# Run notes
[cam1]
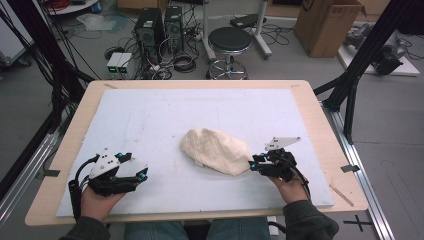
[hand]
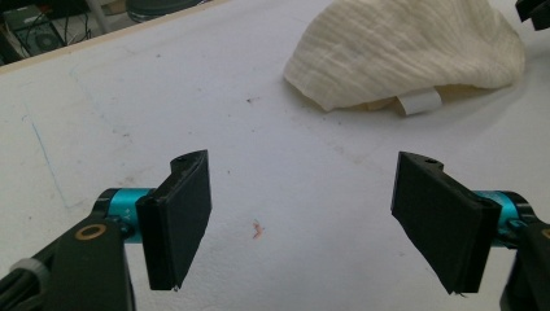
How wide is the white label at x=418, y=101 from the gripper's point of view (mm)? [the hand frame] roughly 18 millimetres
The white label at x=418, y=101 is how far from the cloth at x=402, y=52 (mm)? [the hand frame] roughly 44 millimetres
